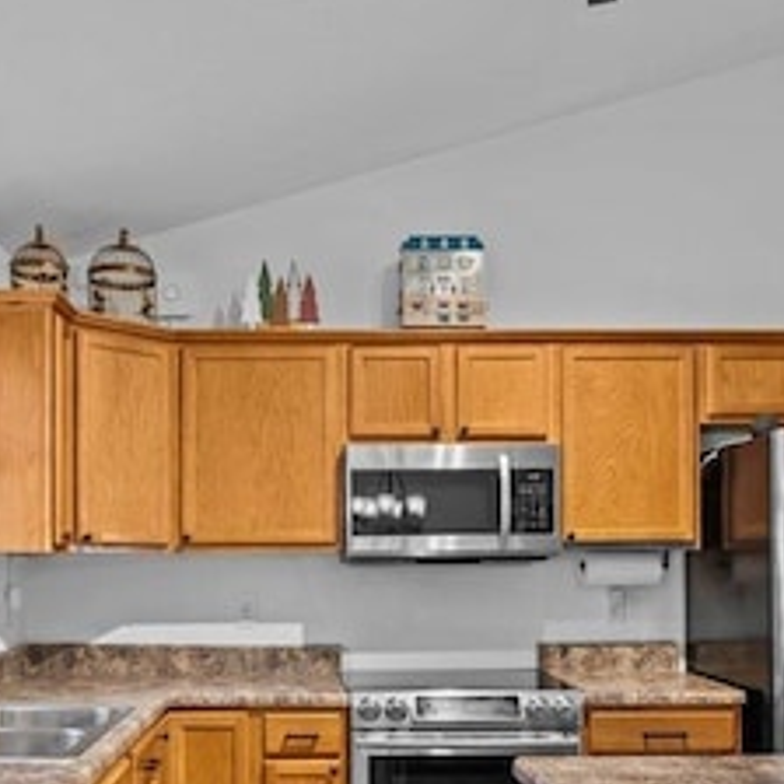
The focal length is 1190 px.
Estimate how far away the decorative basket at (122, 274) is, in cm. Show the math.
Endpoints: (122, 229), (122, 318)
Real size ≈ 31.1 cm
Size in pixels = 318 - 229 = 89 px
Depth = focal length * real size / size in pixels = 1190 * 31.1 / 89 = 415.8 cm
